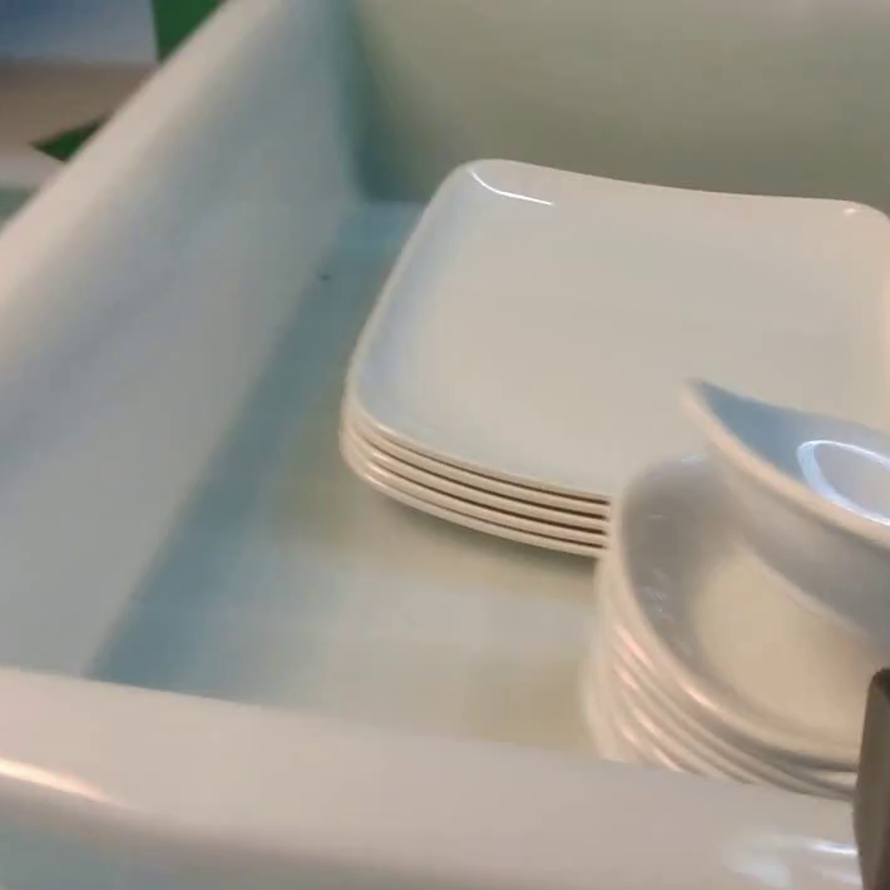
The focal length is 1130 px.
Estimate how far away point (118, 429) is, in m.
0.411
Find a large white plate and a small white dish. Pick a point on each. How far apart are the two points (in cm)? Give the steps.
Large white plate: at (586, 290), depth ≈ 53.0 cm
Small white dish: at (406, 493), depth ≈ 44.5 cm
Gap across the image ≈ 12.0 cm
Depth gap = 53.0 - 44.5 = 8.5 cm
Total distance = sqrt(gap across the image^2 + depth gap^2) = sqrt(12.0^2 + 8.5^2) = 14.7 cm
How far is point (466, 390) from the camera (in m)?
0.472
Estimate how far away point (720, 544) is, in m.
0.345
